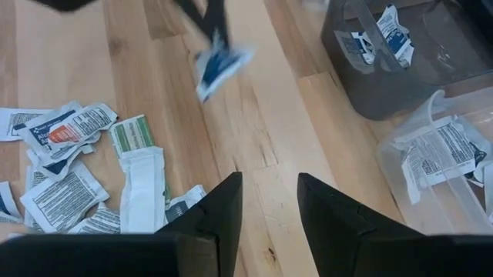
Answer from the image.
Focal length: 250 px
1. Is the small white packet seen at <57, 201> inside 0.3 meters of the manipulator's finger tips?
yes
